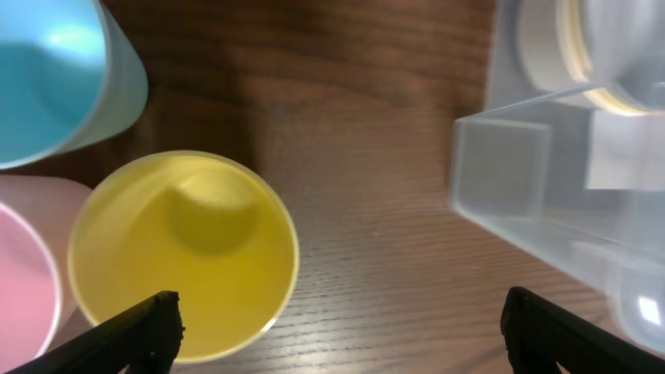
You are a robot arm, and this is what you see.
Prompt: As the image shows it, is the cup left or right of the yellow round vessel?
Response: left

Prompt: To land on the yellow round vessel, should the cup move up or down on screen?
Response: down

Prompt: Looking at this image, if the gripper moves 200 millimeters forward, will the fingertips travel beyond the cup?
Response: Yes.

Prompt: Would advancing the gripper 120 millimeters along its pointing direction carry the fingertips beyond the point level with the yellow round vessel?
Response: Yes.

